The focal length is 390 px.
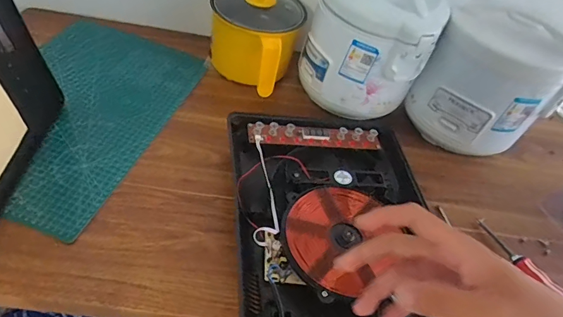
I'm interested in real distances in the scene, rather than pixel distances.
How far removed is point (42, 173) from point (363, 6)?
0.541 m

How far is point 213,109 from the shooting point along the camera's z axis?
26.98 inches

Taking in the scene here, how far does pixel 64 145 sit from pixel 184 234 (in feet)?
0.776

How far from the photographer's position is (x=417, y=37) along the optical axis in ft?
1.981

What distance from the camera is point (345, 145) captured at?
2.042ft

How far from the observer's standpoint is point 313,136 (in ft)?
1.998

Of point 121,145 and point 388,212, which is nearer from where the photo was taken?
point 388,212

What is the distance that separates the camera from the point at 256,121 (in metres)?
0.594

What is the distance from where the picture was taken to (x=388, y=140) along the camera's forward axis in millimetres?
639

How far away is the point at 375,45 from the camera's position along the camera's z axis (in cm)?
61.8

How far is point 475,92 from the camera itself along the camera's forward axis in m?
0.635

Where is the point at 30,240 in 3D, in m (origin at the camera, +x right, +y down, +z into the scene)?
(-0.308, 0.101, 0.446)

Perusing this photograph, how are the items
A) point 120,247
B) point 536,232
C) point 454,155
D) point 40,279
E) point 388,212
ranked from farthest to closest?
point 454,155 → point 536,232 → point 120,247 → point 40,279 → point 388,212

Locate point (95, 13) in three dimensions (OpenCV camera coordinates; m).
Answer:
(-0.486, -0.378, 0.978)

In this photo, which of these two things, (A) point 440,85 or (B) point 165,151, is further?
(A) point 440,85

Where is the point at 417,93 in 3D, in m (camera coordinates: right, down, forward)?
(0.238, -0.115, 0.720)

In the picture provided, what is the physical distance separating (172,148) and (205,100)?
0.444 ft

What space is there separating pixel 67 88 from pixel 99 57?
0.329ft

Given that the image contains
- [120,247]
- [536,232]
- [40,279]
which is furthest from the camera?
[536,232]

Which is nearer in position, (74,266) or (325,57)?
(74,266)

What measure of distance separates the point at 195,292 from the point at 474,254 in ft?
1.017

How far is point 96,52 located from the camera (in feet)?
2.310

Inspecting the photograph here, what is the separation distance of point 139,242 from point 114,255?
0.034m
